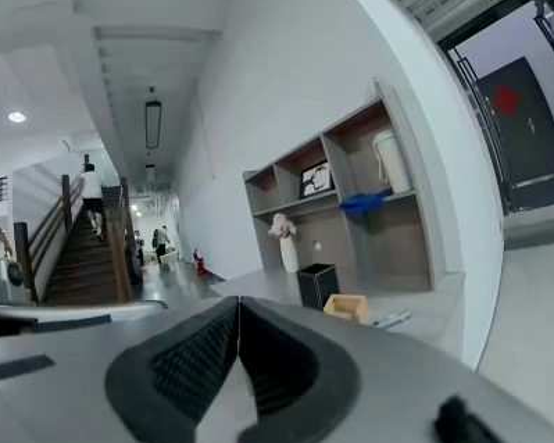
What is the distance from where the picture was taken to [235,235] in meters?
1.965

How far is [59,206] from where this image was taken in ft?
9.285

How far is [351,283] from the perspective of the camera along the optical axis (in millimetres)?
750

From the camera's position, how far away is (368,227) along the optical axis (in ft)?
2.567

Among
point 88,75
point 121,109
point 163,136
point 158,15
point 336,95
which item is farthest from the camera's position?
point 163,136

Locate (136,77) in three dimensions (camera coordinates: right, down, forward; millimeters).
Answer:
(-1518, -1600, 1663)

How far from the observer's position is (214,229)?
2.494 meters

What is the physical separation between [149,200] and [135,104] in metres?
2.597

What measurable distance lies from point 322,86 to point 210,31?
1.548m

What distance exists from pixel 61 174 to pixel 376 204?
5467 mm

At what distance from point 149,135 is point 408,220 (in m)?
3.023

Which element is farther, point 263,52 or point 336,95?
point 263,52

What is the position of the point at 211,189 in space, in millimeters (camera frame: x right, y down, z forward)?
(-742, -361, 2290)

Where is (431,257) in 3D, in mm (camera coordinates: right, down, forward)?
(411, 102, 512)

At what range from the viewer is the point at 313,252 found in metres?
1.069

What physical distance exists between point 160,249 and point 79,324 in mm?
4822

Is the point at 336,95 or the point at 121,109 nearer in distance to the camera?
the point at 336,95

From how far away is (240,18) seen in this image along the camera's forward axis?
1096 millimetres

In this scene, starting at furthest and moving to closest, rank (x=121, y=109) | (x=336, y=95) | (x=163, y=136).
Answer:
(x=163, y=136), (x=121, y=109), (x=336, y=95)

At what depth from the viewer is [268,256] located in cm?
122.9

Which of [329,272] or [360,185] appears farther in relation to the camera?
[360,185]

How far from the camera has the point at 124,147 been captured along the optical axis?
2.995 m

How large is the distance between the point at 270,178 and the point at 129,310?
114.8 cm
